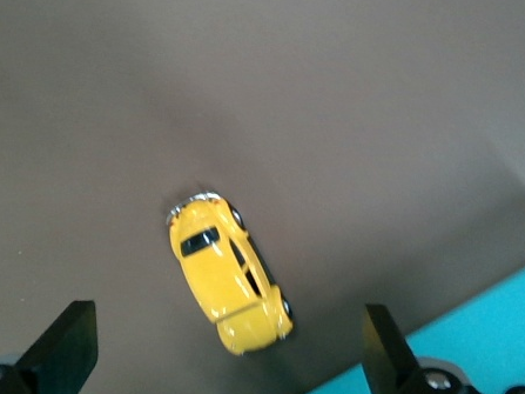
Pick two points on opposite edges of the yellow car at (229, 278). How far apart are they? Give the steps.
True span ≈ 10.5 cm
Edges: (187, 200), (266, 345)
Apparent span = √((266 - 187)² + (345 - 200)²) = 165 px
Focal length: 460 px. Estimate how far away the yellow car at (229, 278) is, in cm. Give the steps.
Depth = focal length × true span / apparent span = 460 × 10.5 / 165 = 29.3 cm
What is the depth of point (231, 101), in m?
0.29
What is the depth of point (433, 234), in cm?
29.2
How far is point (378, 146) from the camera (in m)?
0.29
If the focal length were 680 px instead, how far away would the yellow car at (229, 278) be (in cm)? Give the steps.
Depth = focal length × true span / apparent span = 680 × 10.5 / 165 = 43.3 cm
